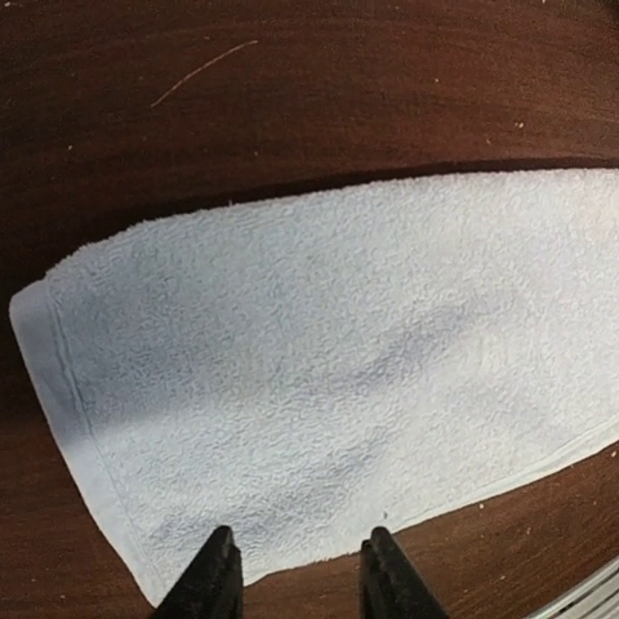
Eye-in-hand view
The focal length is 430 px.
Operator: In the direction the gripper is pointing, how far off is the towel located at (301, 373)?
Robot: It's 8.4 cm.
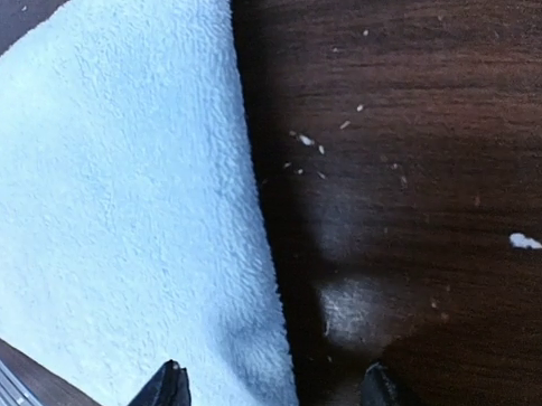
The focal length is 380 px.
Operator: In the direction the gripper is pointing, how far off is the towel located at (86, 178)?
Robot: It's 6.0 cm.
